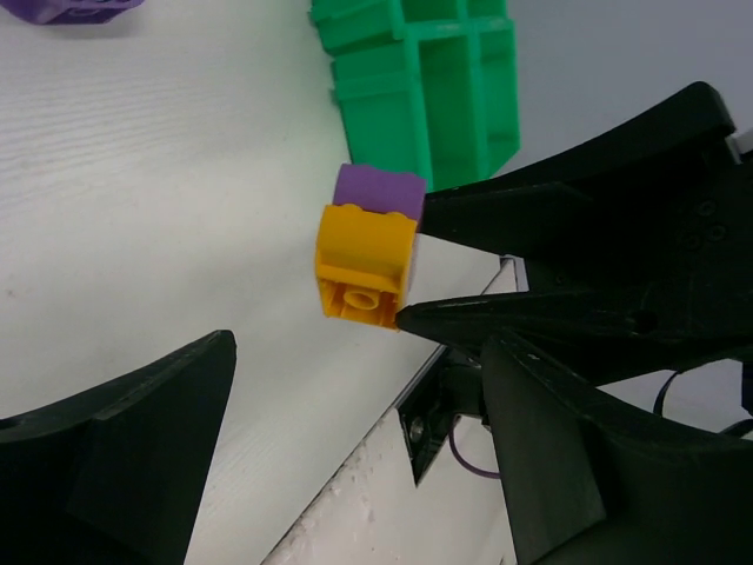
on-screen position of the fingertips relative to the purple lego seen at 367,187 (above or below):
Below
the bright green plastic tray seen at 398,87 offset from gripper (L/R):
Right by 0.9 in
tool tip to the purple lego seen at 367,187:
2.1 in
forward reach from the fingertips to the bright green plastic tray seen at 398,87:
10.0 in
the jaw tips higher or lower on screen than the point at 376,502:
Higher
